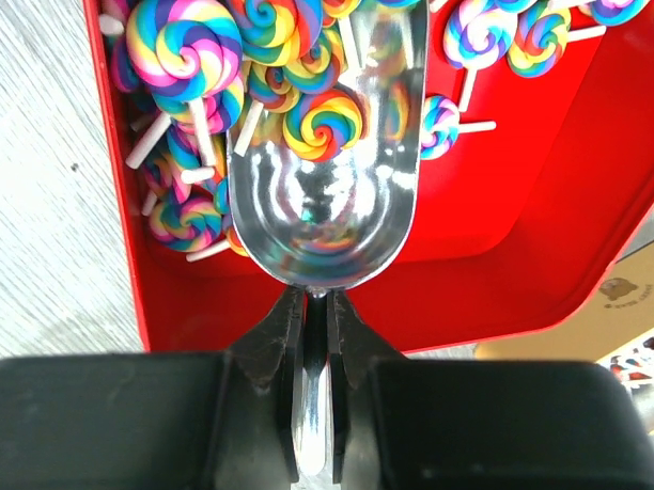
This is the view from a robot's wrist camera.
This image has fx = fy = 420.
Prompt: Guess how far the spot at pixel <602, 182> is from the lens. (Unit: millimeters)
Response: approximately 183 mm

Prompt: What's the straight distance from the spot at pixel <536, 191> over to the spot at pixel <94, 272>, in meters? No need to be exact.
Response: approximately 0.21 m

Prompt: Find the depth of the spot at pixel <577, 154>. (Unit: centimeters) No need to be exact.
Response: approximately 19 cm

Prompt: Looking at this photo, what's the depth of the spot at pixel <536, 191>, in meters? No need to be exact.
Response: approximately 0.21 m

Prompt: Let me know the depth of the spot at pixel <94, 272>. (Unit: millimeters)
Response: approximately 173 mm

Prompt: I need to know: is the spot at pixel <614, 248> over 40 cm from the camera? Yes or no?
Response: no

